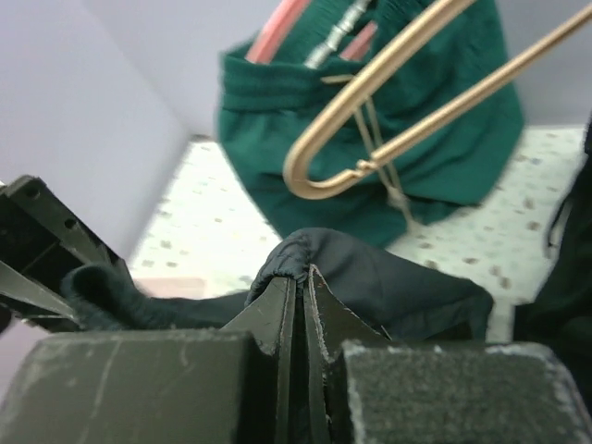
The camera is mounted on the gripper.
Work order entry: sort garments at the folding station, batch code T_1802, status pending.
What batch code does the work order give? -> T_1802
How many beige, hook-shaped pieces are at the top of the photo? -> There is one beige hook-shaped piece.
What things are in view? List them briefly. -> Dark cloth, green fabric item, beige hooked piece, speckled surface, gripper fingers
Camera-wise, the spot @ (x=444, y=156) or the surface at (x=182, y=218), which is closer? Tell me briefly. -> The spot @ (x=444, y=156), I think.
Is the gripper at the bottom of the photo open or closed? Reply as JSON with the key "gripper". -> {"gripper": "closed"}
